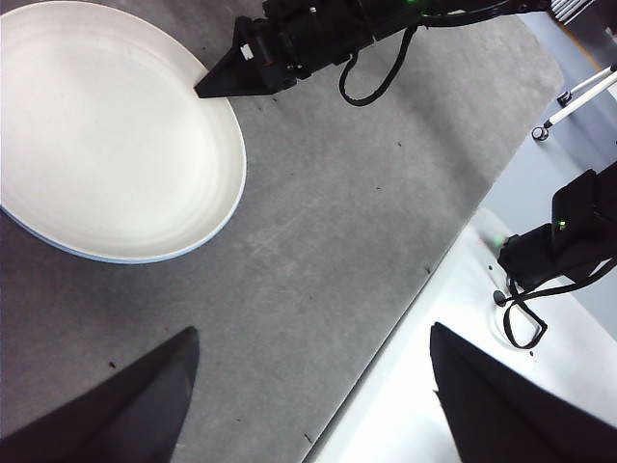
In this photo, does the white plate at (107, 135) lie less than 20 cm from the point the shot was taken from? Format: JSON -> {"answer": false}
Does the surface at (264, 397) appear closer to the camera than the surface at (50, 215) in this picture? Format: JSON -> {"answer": false}
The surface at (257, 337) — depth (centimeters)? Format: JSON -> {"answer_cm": 36.3}
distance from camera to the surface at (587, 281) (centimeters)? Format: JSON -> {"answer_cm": 44.8}
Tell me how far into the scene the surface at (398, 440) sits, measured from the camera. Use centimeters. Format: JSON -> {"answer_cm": 38.5}
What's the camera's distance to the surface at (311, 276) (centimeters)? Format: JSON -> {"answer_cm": 40.9}
